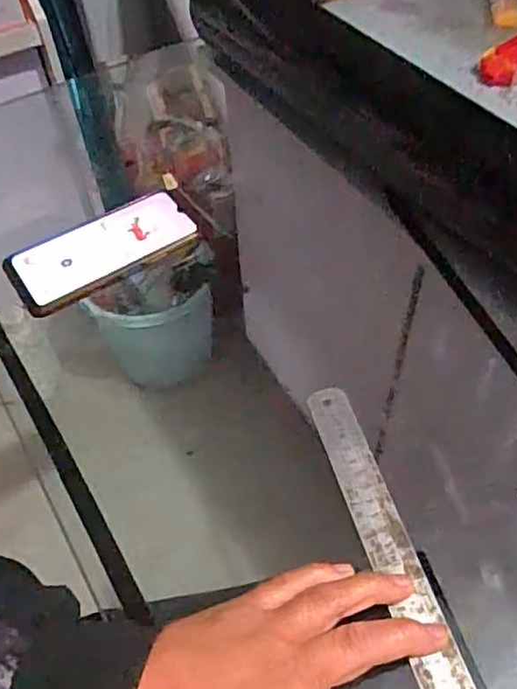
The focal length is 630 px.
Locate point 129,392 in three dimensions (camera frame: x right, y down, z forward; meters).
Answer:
(-0.280, 0.104, 1.381)

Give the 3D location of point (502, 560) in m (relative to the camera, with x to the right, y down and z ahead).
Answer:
(0.151, 0.134, 0.385)

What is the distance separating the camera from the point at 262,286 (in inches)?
46.49

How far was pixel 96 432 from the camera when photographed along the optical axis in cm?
141.3

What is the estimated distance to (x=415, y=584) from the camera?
1.225 ft

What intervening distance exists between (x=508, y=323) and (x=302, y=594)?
0.950ft

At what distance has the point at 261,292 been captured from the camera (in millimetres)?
1191

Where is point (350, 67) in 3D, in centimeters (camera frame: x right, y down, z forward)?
(9.0, -27.2, 62.1)

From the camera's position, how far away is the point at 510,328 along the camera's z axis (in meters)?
0.514

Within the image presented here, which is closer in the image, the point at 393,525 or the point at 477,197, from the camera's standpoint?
the point at 393,525

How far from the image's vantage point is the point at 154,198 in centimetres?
58.4

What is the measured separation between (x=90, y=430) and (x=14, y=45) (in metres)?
0.773

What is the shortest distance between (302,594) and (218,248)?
2.788 ft

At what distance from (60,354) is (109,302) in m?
0.265

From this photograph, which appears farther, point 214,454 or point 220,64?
point 214,454

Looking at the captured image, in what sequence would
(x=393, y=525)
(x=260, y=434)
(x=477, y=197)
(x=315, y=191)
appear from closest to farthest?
(x=393, y=525) < (x=477, y=197) < (x=315, y=191) < (x=260, y=434)

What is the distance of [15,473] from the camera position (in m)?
1.322

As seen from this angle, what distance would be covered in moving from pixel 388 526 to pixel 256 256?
0.803 metres

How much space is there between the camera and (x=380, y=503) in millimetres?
407

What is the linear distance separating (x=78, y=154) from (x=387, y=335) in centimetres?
72.5

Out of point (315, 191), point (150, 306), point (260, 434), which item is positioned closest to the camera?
point (315, 191)

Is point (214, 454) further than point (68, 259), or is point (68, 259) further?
point (214, 454)

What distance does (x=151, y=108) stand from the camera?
3.987 feet
